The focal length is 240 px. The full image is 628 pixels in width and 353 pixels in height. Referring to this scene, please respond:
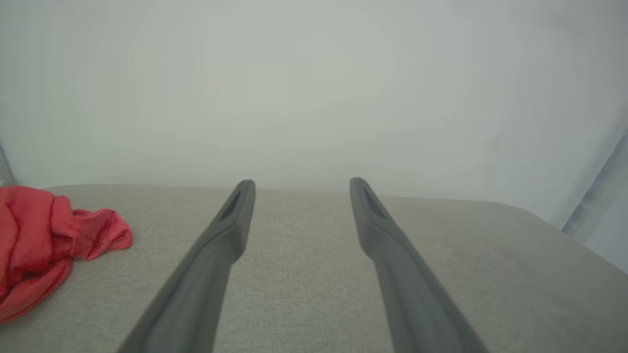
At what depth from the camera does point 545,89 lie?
2.236 ft

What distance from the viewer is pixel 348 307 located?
0.26m

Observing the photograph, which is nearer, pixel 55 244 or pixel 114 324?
pixel 114 324

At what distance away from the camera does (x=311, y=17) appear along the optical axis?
1.750 feet

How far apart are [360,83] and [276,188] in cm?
36.2

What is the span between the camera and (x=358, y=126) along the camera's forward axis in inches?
25.56

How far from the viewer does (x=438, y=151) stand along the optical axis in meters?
0.72

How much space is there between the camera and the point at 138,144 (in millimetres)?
592

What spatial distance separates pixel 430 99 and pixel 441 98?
3.4 centimetres

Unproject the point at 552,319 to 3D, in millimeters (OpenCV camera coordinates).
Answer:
(298, 186, 275)

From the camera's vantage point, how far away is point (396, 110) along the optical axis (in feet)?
2.12

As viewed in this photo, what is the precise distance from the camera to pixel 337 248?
0.34 meters

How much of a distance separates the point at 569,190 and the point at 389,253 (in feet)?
4.10

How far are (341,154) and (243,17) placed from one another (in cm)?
40.4

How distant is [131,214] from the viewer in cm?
35.2

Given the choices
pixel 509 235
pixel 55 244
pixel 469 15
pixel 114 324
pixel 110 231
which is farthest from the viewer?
pixel 469 15

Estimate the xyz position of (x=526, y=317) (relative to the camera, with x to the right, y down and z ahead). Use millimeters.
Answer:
(261, 180, 275)

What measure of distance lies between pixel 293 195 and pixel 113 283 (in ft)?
0.97

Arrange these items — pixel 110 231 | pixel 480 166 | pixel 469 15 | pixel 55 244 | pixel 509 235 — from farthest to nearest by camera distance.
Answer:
1. pixel 480 166
2. pixel 469 15
3. pixel 509 235
4. pixel 110 231
5. pixel 55 244

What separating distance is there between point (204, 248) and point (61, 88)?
731mm

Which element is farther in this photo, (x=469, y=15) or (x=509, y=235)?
(x=469, y=15)

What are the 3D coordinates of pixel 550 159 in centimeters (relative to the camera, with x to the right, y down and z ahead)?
(82.2, -3.7, 79.0)

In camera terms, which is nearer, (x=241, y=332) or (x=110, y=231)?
(x=241, y=332)
